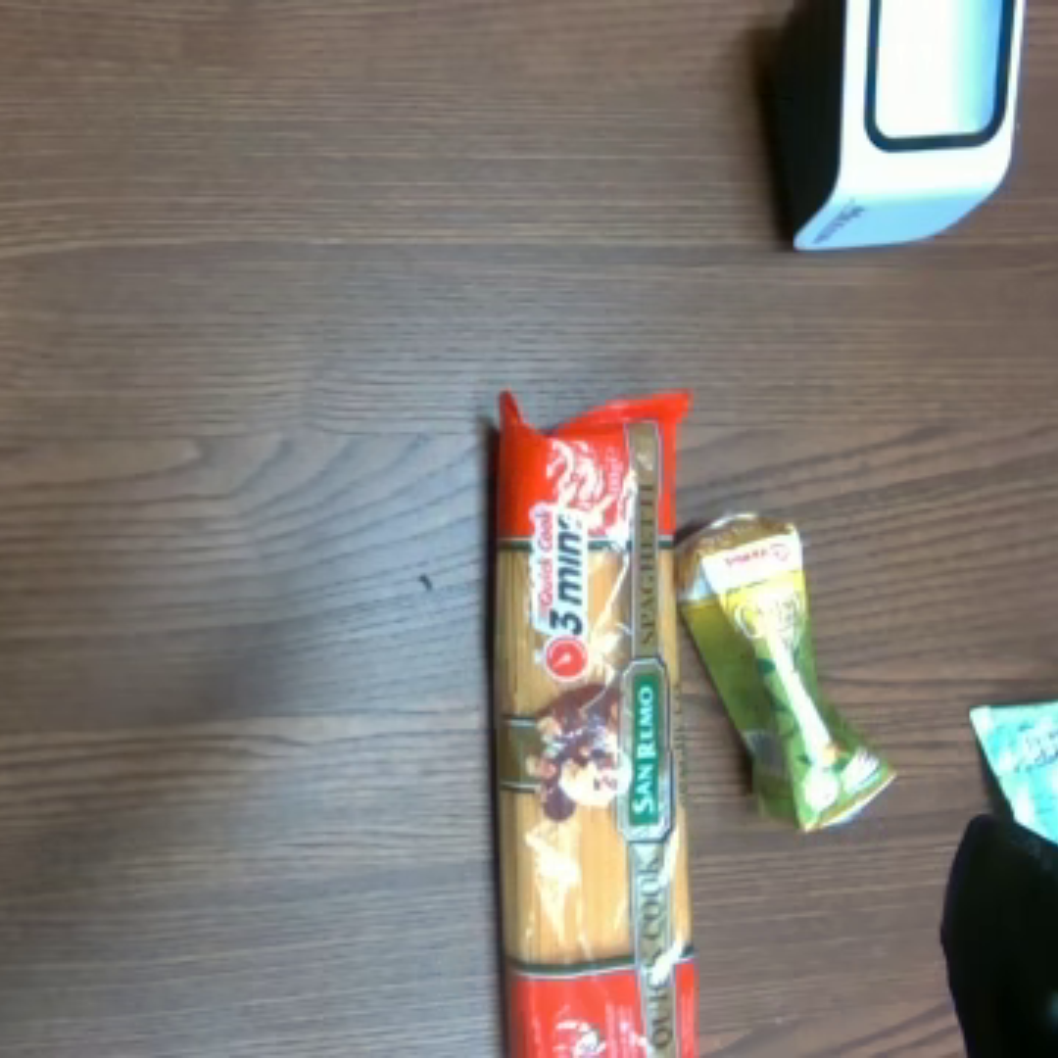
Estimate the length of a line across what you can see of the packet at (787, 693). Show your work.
Real size ~ 13.9 cm
Opposite edges: (718, 520), (838, 821)
Size in the image = sqrt((838 - 718)**2 + (821 - 520)**2) = 324 px
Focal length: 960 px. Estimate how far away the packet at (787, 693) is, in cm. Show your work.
Distance from the camera = focal length * real size / size in the image = 960 * 13.9 / 324 = 41.2 cm
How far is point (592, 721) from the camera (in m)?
0.408
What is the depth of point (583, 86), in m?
0.468
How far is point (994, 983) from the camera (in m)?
0.081
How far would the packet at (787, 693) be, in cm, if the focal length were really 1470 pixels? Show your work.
Distance from the camera = focal length * real size / size in the image = 1470 * 13.9 / 324 = 63.1 cm
